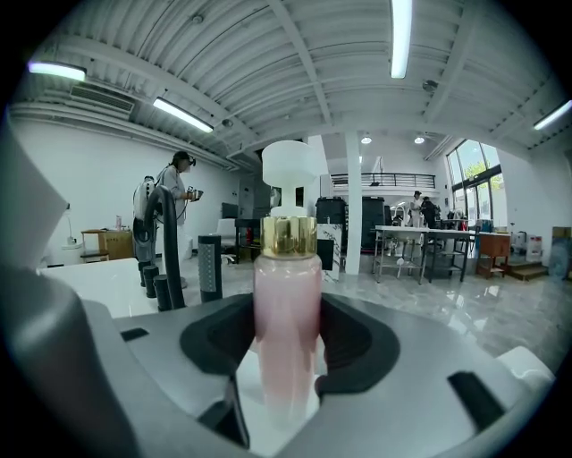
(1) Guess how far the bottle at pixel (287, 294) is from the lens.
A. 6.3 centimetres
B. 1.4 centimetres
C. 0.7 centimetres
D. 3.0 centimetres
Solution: A
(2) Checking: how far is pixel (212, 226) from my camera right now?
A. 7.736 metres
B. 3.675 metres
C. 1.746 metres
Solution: B
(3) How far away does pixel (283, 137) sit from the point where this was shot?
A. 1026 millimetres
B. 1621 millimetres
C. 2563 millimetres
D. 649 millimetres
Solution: C
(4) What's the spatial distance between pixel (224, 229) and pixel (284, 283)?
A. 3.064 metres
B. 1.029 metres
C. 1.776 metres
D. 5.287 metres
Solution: A
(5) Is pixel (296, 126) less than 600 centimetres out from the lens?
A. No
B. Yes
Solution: B
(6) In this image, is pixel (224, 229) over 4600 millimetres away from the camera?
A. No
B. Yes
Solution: A
